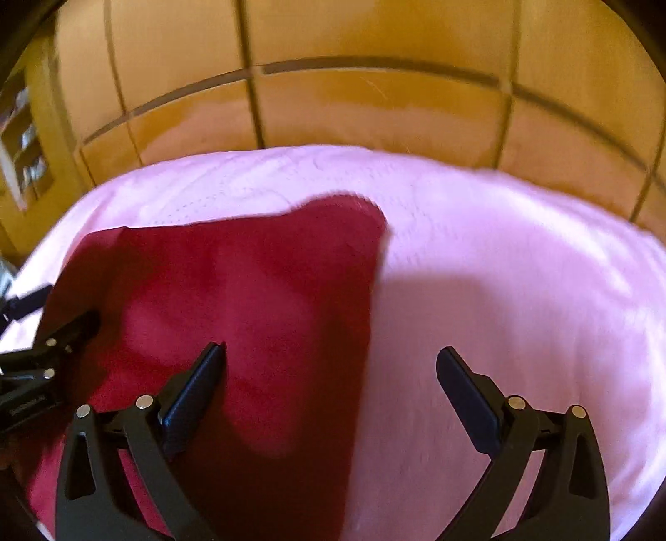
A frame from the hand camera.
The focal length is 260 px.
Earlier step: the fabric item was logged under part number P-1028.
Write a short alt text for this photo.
Robot grippers and red fabric over pink bedding
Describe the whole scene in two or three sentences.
A piece of red fabric is held up by dark gripper fingers on the left, in front of a pink, sheet-like surface. Another dark gripper finger reaches in at the lower right. Behind them is a yellowish-brown paneled surface with dark lines, and part of a shelf is visible at the far left.
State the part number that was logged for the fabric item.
P-1028
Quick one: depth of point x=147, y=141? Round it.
43 centimetres
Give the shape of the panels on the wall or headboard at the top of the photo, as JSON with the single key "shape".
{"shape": "rectangular"}
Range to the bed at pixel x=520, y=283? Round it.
17 centimetres
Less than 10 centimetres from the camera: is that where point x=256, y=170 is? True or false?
false
